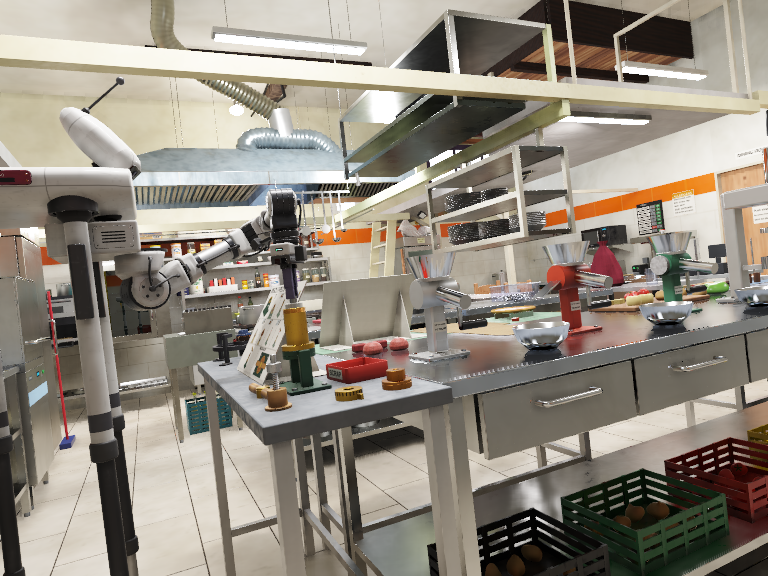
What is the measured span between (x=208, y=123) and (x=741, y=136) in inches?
266.73

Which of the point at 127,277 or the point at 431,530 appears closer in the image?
the point at 127,277

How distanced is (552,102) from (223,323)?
3090 mm

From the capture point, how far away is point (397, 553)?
175.4cm

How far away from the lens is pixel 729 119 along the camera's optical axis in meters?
6.132

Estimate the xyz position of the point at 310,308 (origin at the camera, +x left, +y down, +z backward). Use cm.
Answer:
(100.4, 28.0, -707.0)

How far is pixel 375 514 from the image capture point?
253.1 cm

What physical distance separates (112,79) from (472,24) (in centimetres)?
521.5

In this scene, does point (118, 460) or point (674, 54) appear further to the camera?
point (674, 54)

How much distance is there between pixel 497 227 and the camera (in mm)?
3436

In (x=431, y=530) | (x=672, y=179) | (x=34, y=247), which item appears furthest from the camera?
(x=672, y=179)

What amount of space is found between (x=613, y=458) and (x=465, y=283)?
6.642 m

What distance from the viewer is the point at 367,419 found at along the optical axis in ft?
3.301

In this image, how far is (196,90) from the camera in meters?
6.846

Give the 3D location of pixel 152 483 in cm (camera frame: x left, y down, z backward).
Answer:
(149.9, 126.6, -334.9)

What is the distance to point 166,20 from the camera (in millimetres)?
4618

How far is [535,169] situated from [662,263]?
11.416 feet

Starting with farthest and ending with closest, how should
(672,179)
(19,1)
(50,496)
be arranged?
(672,179) → (19,1) → (50,496)

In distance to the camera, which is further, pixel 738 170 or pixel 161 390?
pixel 161 390

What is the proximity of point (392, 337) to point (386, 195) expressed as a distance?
10.038 ft

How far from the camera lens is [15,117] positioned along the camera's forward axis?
6.328 m

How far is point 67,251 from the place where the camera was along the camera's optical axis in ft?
3.883

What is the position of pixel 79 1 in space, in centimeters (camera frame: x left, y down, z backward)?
(273.8, -257.6, -465.2)
